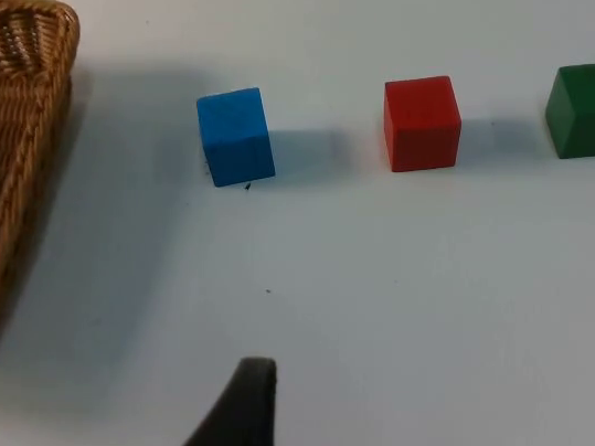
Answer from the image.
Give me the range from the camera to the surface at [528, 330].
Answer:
I'd say 17.0 inches.
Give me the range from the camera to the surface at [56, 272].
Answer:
I'd say 19.2 inches.
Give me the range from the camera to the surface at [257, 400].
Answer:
I'd say 3.8 inches.
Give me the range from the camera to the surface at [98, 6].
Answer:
I'd say 25.7 inches.
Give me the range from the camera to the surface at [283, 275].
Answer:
I'd say 18.5 inches.
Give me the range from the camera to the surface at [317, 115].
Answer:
I'd say 21.7 inches.
